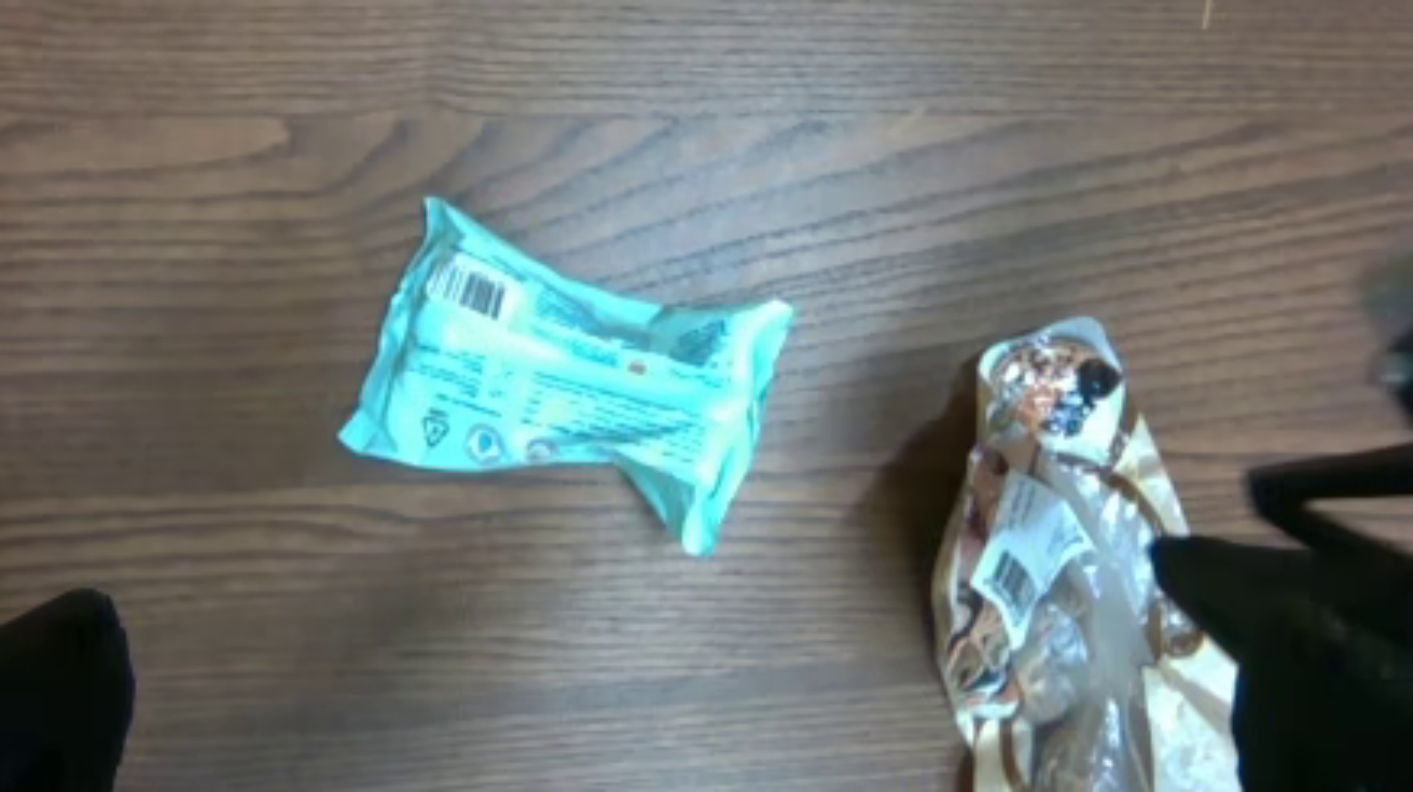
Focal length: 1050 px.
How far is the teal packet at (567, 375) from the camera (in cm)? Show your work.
Actual span ≈ 12.6 cm
Edges: (385, 321), (757, 433)
Span in the image = sqrt((757 - 385)^2 + (433 - 321)^2) = 388 px
Depth = focal length * actual span / span in the image = 1050 * 12.6 / 388 = 34.1 cm
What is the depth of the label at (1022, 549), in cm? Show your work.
Actual span ≈ 4.1 cm
Edges: (986, 596), (1061, 500)
Span in the image = sqrt((1061 - 986)^2 + (596 - 500)^2) = 122 px
Depth = focal length * actual span / span in the image = 1050 * 4.1 / 122 = 35.3 cm
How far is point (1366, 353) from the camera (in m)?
0.41
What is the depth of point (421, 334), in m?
0.33
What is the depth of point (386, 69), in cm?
35.8
